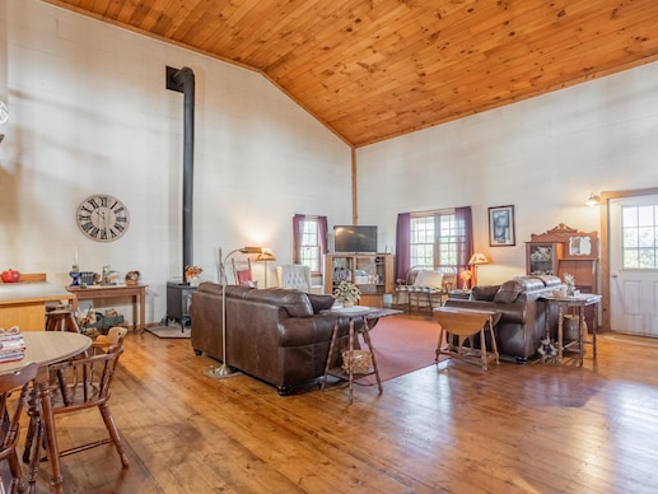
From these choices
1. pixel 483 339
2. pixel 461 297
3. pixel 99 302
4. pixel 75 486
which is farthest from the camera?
pixel 99 302

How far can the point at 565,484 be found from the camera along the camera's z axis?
2075 millimetres

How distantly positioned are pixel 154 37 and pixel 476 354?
7.04m

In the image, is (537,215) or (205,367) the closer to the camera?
(205,367)

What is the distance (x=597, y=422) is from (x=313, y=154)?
24.4 feet

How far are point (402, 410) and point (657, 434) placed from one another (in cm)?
169

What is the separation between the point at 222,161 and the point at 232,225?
123 cm

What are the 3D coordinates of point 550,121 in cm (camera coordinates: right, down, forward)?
(361, -204, 649)

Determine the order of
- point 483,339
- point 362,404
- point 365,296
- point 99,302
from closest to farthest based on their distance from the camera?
point 362,404 < point 483,339 < point 99,302 < point 365,296

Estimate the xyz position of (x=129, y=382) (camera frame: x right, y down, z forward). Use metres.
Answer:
(-1.89, 1.29, 3.83)

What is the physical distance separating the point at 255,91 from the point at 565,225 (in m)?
6.19

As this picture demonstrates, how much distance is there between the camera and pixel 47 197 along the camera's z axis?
590 centimetres

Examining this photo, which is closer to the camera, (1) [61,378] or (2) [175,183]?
(1) [61,378]

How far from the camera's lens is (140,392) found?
3561mm

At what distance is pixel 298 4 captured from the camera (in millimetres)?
5736

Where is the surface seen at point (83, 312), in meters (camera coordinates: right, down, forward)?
(-3.67, 0.98, 6.09)

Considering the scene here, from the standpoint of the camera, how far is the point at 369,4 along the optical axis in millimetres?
5530

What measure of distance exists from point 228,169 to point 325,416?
575 centimetres

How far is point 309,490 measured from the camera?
2068mm

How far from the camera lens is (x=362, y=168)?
31.7 ft

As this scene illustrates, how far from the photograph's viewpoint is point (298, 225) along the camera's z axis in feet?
28.3

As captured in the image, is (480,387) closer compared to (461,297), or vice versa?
(480,387)

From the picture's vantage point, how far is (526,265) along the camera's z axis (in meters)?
6.68
